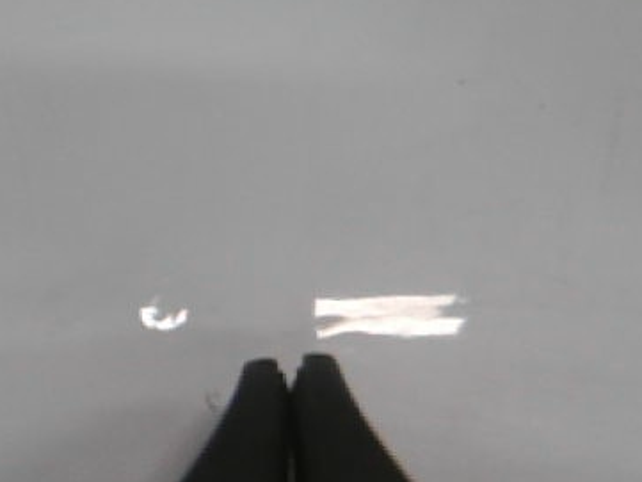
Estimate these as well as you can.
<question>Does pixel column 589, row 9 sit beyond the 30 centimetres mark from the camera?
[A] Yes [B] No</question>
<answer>B</answer>
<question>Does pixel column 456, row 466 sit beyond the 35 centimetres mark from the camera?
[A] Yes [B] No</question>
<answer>B</answer>
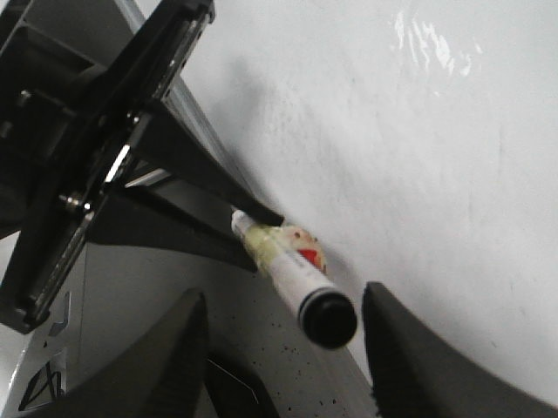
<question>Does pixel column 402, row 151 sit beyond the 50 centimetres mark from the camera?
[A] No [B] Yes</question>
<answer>A</answer>
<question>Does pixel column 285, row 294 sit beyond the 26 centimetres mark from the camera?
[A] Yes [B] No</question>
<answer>B</answer>
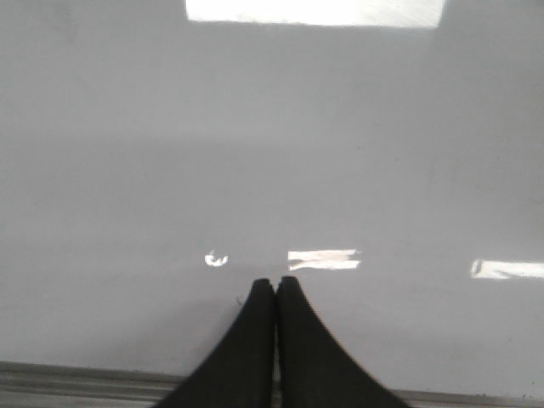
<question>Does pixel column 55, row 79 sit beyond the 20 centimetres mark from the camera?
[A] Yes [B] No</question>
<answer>B</answer>
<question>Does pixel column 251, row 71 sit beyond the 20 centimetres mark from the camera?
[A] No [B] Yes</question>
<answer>A</answer>
